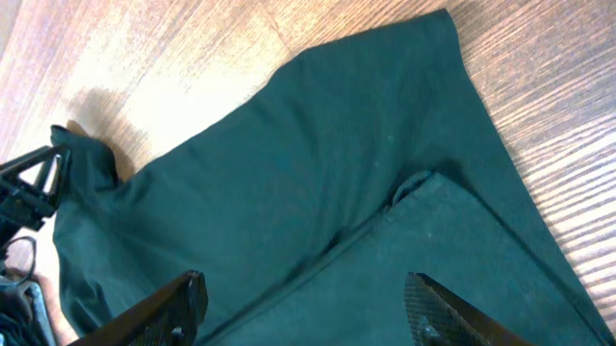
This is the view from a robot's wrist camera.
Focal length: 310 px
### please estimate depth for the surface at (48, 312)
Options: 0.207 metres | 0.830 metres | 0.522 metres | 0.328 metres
0.522 metres

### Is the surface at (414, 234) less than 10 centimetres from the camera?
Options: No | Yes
No

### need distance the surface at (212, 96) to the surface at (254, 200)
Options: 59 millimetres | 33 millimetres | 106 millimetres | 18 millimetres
106 millimetres

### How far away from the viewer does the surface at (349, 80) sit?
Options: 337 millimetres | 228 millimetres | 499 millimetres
228 millimetres

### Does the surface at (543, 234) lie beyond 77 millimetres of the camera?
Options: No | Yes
Yes

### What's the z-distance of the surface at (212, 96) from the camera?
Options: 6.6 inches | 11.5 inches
11.5 inches

